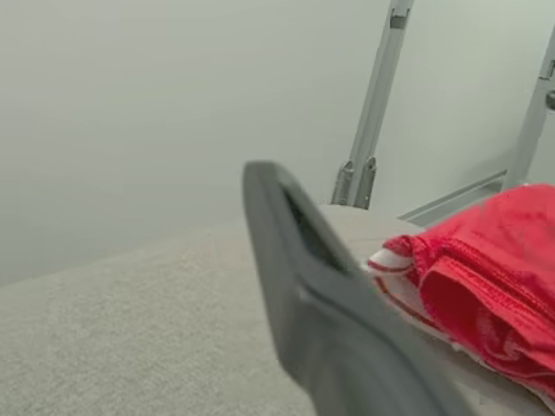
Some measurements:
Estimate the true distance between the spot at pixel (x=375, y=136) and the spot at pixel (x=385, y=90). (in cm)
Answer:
8.3 cm
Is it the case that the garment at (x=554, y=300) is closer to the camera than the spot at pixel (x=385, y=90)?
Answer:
yep
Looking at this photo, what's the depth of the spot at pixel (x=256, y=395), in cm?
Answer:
33.3 cm
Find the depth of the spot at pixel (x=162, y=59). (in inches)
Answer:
31.8 in
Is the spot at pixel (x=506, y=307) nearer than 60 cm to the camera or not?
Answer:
yep
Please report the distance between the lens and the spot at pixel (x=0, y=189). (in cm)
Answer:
68.4 cm
